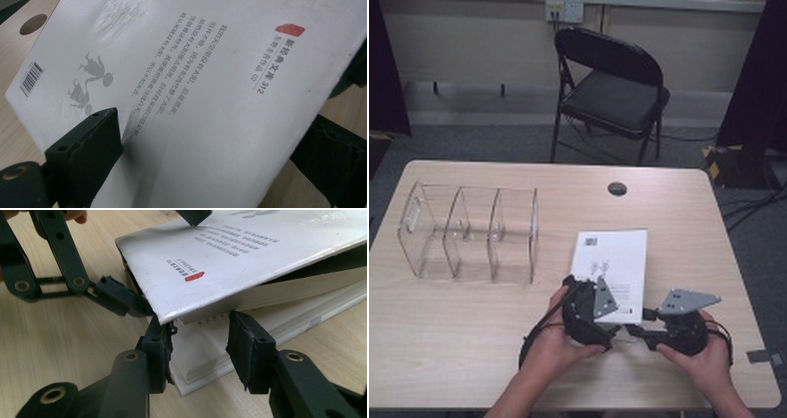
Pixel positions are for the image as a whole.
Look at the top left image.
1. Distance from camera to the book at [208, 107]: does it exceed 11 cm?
no
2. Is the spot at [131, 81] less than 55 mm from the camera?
no
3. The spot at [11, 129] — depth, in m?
approx. 0.201 m
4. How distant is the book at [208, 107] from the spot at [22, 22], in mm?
approx. 401 mm
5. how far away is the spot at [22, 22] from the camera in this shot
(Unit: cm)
approx. 32.2 cm
